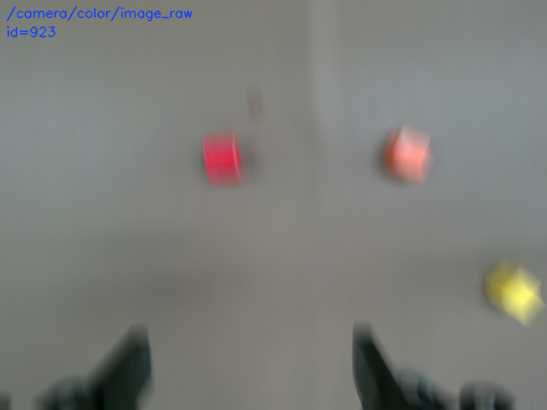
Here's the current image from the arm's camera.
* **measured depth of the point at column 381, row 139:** 0.570 meters
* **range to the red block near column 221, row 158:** 0.528 meters
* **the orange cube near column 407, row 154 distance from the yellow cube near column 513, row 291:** 0.292 meters
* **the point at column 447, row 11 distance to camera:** 0.546 meters
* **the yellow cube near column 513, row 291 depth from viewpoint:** 0.554 meters
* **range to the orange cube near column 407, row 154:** 0.526 meters
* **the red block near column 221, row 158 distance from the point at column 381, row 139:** 0.266 meters
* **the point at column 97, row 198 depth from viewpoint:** 0.582 meters
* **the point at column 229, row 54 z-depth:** 0.555 meters
